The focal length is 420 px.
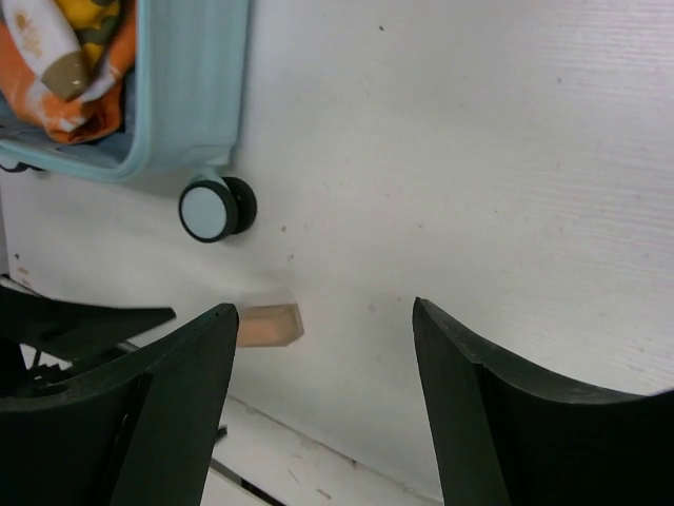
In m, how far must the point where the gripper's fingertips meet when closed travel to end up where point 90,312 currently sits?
0.19

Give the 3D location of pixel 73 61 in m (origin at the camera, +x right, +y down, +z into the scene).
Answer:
(-0.224, -0.164, 0.347)

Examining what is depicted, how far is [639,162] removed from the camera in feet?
0.80

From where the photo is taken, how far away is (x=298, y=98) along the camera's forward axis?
346 millimetres

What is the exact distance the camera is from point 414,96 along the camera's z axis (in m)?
0.30

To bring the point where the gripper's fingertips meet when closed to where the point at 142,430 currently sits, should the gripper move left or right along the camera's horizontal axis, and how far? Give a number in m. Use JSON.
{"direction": "left", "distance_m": 0.032}

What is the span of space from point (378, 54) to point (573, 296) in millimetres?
220

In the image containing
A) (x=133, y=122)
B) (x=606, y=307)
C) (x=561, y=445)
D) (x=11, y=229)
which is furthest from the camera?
(x=11, y=229)

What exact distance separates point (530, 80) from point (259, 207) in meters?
0.24

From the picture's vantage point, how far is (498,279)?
298 mm

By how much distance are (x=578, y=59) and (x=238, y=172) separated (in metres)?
0.28

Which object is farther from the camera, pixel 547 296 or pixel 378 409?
pixel 378 409

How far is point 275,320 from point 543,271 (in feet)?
0.73

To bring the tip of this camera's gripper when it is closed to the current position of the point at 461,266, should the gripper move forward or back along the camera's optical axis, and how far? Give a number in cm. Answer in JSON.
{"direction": "forward", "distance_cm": 16.0}

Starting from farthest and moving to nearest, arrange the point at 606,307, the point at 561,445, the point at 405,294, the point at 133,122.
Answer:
the point at 133,122 > the point at 405,294 > the point at 606,307 > the point at 561,445

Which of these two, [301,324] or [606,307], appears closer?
[606,307]

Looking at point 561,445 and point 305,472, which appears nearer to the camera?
point 561,445

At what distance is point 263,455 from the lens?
0.46m

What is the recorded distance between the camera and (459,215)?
302mm

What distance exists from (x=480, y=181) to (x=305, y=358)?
22.8 centimetres

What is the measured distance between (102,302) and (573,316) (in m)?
0.55

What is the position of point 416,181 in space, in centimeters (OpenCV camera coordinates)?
(5.8, -5.6, 31.3)

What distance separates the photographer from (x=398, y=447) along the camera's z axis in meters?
0.37

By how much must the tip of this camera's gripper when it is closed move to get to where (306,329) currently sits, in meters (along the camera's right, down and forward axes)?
(-0.025, 0.050, 0.244)

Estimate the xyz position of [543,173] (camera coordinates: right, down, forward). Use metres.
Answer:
(0.134, -0.054, 0.270)

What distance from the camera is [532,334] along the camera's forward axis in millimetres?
295

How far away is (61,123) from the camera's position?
36.5cm
